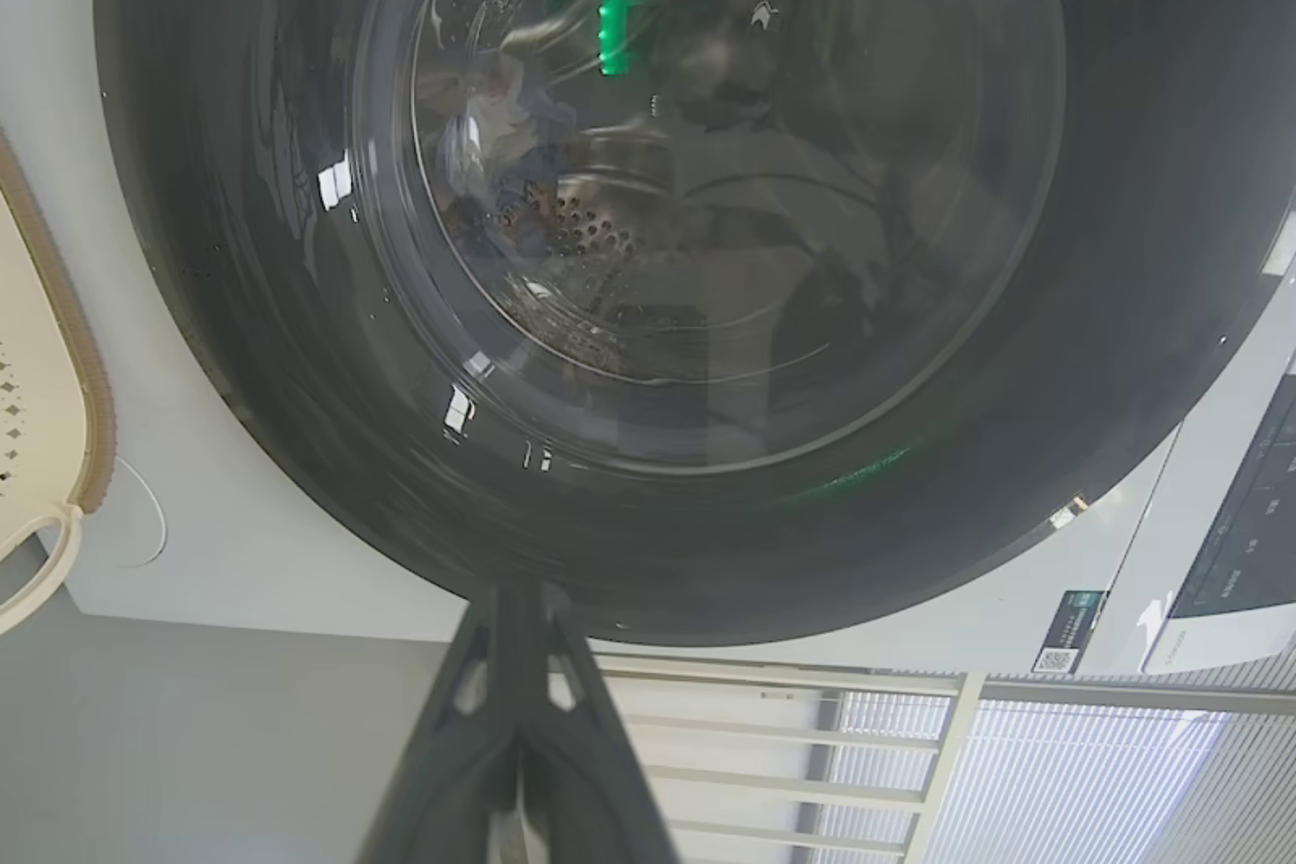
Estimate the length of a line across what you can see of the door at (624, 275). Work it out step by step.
Physical span ≈ 44.2 cm
Opposite edges: (157, 275), (1259, 275)
Span in pixels = 1259 − 157 = 1102 px
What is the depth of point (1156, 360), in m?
0.304
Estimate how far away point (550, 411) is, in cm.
40.5
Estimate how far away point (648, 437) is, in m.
0.394
